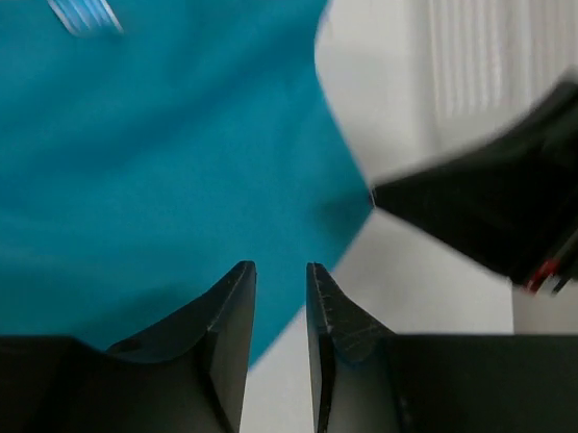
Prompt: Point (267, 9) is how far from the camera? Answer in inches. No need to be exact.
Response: Maybe 11 in.

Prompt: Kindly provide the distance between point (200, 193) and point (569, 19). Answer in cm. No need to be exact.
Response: Around 47 cm, point to point.

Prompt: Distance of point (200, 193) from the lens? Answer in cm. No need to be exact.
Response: About 24 cm.

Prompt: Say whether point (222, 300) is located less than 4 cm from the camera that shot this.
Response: no

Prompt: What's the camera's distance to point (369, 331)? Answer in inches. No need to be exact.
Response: 3 in or so.

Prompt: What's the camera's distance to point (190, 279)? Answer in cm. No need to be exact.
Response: Estimated at 24 cm.

